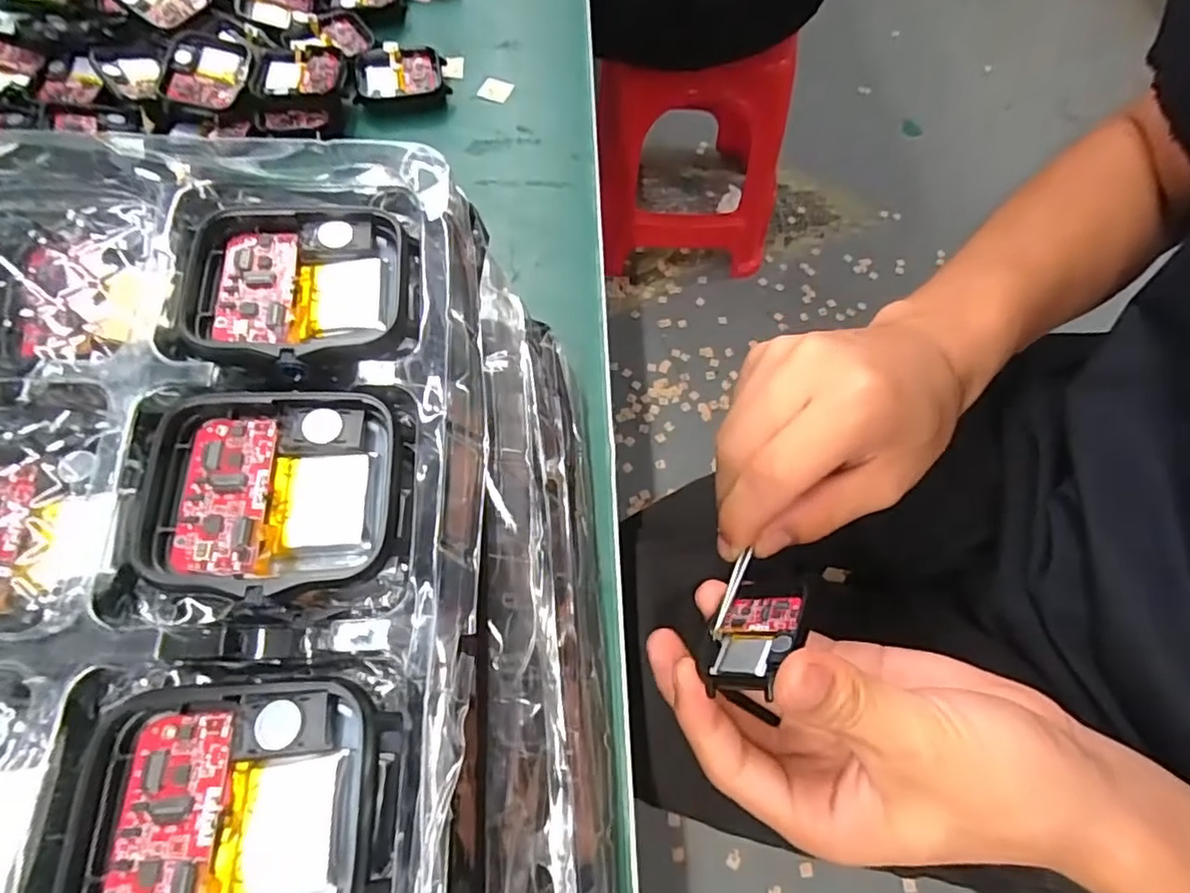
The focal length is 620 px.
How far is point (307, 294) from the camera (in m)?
0.126
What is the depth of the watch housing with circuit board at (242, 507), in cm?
11.5
